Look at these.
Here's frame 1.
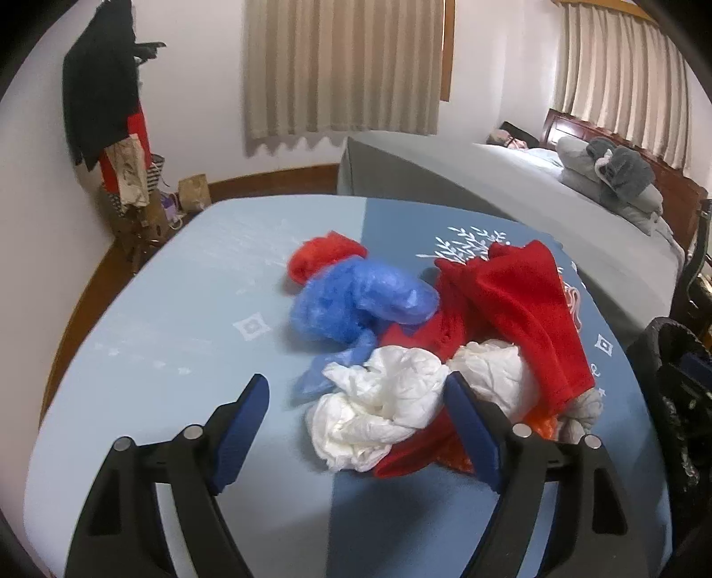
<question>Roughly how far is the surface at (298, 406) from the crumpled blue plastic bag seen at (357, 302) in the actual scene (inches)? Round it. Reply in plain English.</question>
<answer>Around 3 in, point to point.</answer>
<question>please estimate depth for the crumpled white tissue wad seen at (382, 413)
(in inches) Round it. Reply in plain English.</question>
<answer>The camera is 4 in from the crumpled white tissue wad seen at (382, 413).</answer>
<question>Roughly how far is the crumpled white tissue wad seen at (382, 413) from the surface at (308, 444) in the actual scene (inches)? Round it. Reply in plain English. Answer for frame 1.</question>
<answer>About 2 in, straight-line.</answer>
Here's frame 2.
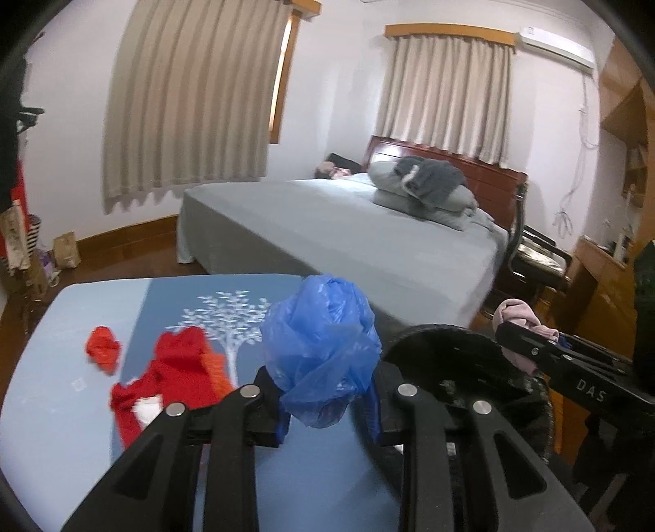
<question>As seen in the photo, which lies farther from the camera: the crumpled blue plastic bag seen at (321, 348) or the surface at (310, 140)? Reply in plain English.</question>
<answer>The surface at (310, 140) lies farther out.</answer>
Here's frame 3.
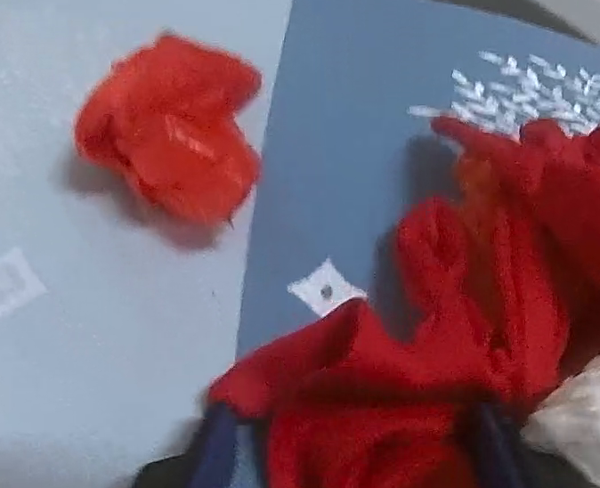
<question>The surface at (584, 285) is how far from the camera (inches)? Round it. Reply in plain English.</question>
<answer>It's roughly 5 in from the lens.</answer>
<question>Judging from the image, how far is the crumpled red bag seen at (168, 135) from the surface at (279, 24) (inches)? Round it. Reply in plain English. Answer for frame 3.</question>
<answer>~7 in</answer>
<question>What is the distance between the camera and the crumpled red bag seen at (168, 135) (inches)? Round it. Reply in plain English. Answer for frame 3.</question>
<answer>I'd say 6 in.</answer>
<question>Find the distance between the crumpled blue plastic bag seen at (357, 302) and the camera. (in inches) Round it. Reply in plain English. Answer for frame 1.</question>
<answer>6 in from the camera.</answer>
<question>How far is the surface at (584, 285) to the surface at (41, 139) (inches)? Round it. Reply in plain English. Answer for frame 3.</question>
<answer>approx 8 in</answer>
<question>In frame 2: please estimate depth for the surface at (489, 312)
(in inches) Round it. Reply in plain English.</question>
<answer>I'd estimate 56 in.</answer>
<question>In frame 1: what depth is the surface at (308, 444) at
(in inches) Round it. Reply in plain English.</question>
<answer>Maybe 6 in.</answer>
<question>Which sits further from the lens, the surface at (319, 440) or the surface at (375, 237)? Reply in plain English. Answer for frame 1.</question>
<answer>the surface at (375, 237)</answer>
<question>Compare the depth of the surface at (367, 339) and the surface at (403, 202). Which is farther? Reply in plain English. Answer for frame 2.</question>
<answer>It's the surface at (403, 202).</answer>
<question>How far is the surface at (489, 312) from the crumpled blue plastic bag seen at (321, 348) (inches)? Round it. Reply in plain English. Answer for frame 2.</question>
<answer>I get 69 in.</answer>
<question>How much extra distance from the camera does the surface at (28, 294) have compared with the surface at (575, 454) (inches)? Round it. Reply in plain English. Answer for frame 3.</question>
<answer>3 in.</answer>
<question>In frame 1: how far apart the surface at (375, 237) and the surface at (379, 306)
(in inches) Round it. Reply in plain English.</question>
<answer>Somewhere around 7 in.</answer>
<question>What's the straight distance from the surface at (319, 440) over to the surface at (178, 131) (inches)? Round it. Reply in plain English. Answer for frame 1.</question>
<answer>Just about 81 in.</answer>
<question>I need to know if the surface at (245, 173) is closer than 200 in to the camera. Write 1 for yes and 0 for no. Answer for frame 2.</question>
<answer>1</answer>
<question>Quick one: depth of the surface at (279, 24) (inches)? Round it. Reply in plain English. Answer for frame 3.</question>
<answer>Depth: 12 in.</answer>
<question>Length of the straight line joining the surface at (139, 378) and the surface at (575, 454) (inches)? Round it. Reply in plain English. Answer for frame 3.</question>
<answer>Somewhere around 4 in.</answer>
